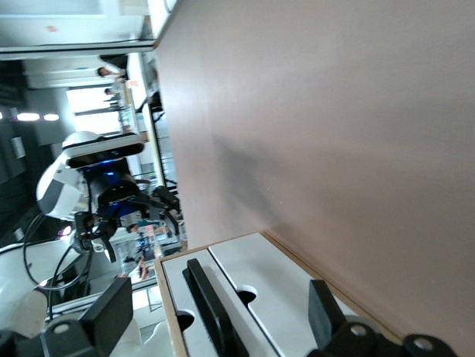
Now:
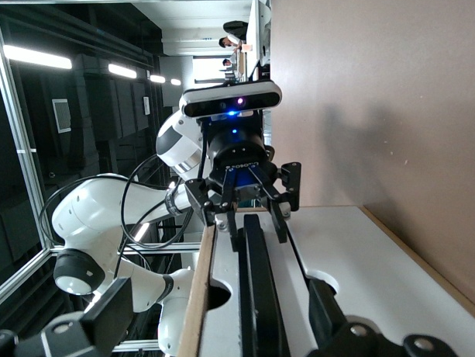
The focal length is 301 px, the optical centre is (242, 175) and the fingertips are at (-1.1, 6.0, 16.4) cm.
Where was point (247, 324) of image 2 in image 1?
[213, 328]
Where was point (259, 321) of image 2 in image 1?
[221, 322]
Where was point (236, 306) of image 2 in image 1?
[200, 322]
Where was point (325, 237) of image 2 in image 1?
[242, 261]
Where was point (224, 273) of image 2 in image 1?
[184, 304]
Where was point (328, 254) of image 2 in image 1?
[246, 272]
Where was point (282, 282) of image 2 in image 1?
[224, 299]
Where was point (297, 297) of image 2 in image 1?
[235, 307]
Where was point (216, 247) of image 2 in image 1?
[172, 288]
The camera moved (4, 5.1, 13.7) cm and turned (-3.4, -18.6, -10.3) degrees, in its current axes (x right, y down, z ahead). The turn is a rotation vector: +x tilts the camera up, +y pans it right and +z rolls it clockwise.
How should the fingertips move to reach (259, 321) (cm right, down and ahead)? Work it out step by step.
In image 1: (221, 322)
Lens distortion: small
Corrected for the turn = (221, 322) rotated by (3.4, 18.6, 10.3) degrees = (294, 305)
Parallax in x = 294 − 259 = 35 px
Pixels from centre = 294 − 242 = 52 px
Depth = (focal length × move right − pixels from centre × move ahead) / parallax = (301 × 4 − 52 × 13.7) / 35 = (1204 − 712.4) / 35 = 491.6 / 35 = 14.0 cm
Right of the camera = (x − centre x) × depth / focal length = (259 − 242) × 14.0 / 301 = 0.8 cm
Down from the camera = (y − centre y) × depth / focal length = (321 − 175) × 14.0 / 301 = 6.8 cm
Offset = (right, down, depth) − fingertips = (0.8, 6.8, 14.0) − (-1.1, 6.0, 16.4) = (1.9, 0.8, -2.4) cm
Would the fingertips close on that exact spot? maybe
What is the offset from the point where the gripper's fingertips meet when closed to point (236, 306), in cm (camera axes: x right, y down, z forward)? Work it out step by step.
In image 1: (200, 322)
Lens distortion: small
Corrected for the turn = (200, 322) rotated by (3.4, 18.6, 10.3) degrees = (274, 299)
Parallax in x = 274 − 236 = 38 px
Pixels from centre = 274 − 242 = 32 px
Depth = (focal length × move right − pixels from centre × move ahead) / parallax = (301 × 4 − 32 × 13.7) / 38 = (1204 − 438.4) / 38 = 765.6 / 38 = 20.1 cm
Right of the camera = (x − centre x) × depth / focal length = (236 − 242) × 20.1 / 301 = -0.4 cm
Down from the camera = (y − centre y) × depth / focal length = (306 − 175) × 20.1 / 301 = 8.7 cm
Offset = (right, down, depth) − fingertips = (-0.4, 8.7, 20.1) − (-1.1, 6.0, 16.4) = (0.7, 2.7, 3.7) cm
Would the fingertips close on that exact spot? no
